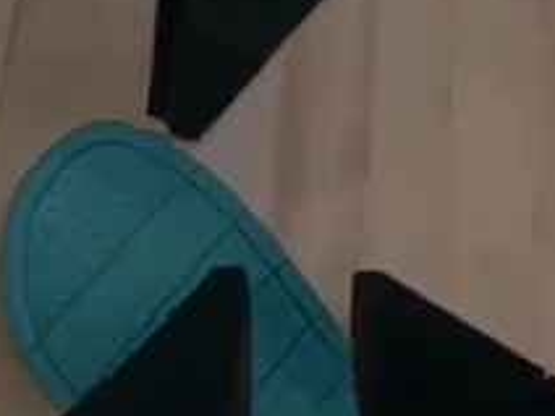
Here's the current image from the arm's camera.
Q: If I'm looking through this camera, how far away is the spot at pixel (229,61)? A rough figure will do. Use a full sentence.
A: The camera sees the spot at pixel (229,61) at a depth of 10 in.
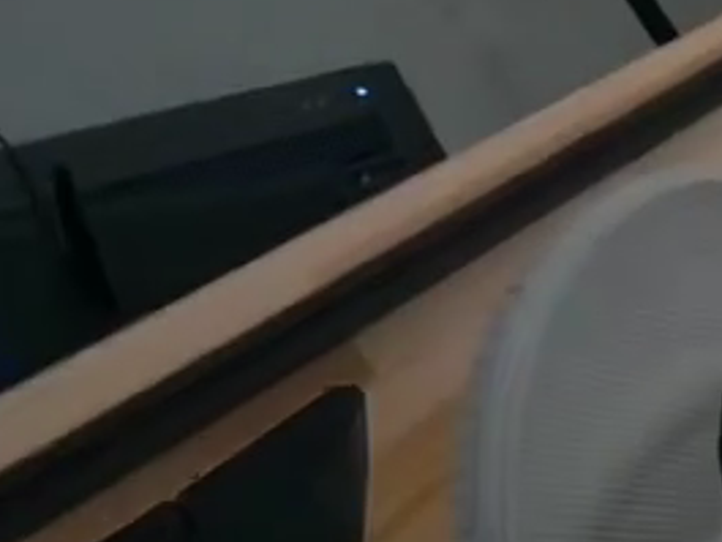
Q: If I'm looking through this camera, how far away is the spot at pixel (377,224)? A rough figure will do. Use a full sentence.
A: The camera sees the spot at pixel (377,224) at a depth of 13 in.
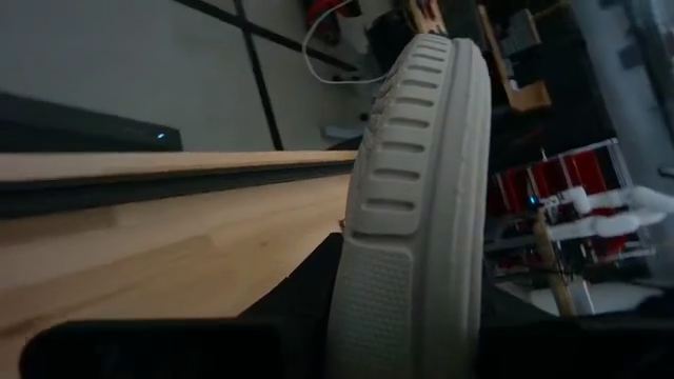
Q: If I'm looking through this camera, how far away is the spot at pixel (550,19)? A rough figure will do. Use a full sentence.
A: The camera sees the spot at pixel (550,19) at a depth of 145 in.
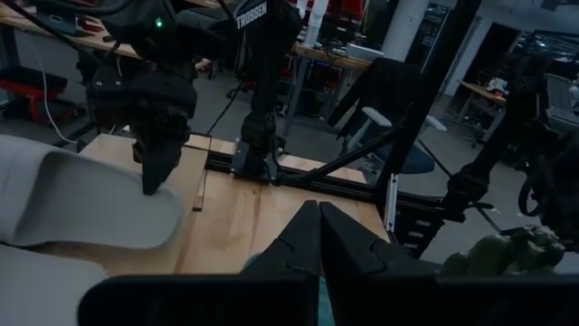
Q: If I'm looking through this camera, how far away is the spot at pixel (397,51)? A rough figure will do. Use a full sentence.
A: The camera sees the spot at pixel (397,51) at a depth of 176 in.
